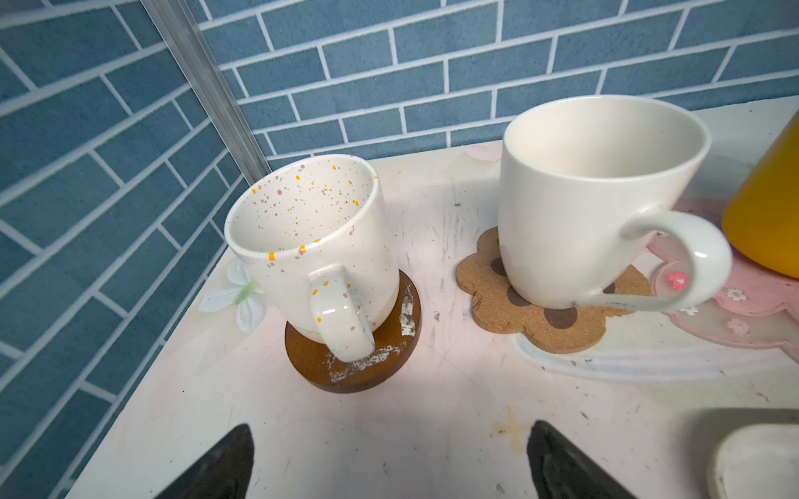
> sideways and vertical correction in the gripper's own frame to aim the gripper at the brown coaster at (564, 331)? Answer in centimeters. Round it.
The alignment correction needed for the brown coaster at (564, 331) in gripper coordinates is 11 cm to the right and 3 cm down.
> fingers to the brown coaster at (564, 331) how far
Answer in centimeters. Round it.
Straight-line range from the fingertips to the brown coaster at (564, 331): 14 cm.
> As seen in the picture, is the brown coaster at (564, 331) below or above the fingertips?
In the picture, the brown coaster at (564, 331) is above the fingertips.
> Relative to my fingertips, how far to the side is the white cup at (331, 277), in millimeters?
The left/right gap between the gripper fingers and the white cup at (331, 277) measures 27 mm to the left.
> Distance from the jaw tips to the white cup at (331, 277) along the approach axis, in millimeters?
The axial distance from the jaws to the white cup at (331, 277) is 46 mm.
